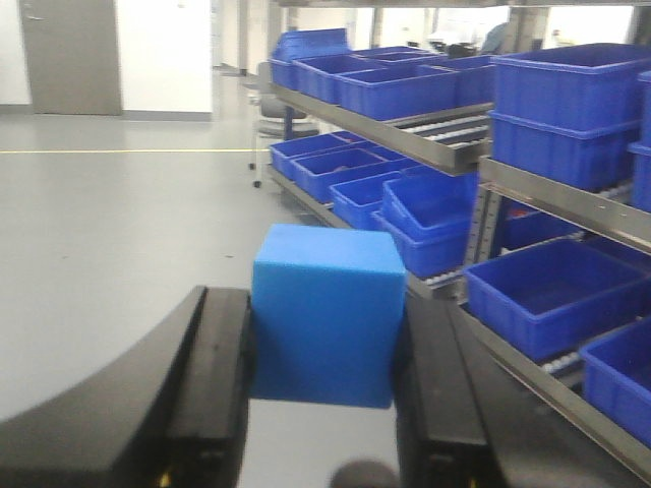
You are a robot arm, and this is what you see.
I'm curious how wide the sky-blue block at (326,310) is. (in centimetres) 3.1 cm
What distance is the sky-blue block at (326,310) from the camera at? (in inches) 4.2 in
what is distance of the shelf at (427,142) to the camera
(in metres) 1.774 m
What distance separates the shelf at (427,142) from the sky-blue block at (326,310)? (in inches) 68.5 in
